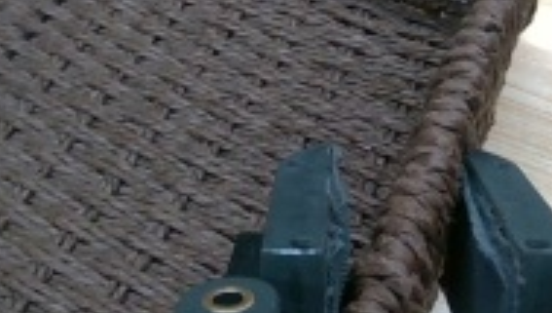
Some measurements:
Q: What's the distance to point (24, 179) from the camera position? No need to be exact.
A: Around 21 cm.
Q: Compared with point (477, 293), is point (325, 51) farther from the camera?
A: yes
Q: Can you estimate how far point (159, 48) is from point (477, 293)? No need to be exact.
A: About 18 cm.
Q: Camera distance of point (258, 100)? No need to be exact.
A: Close to 22 cm.
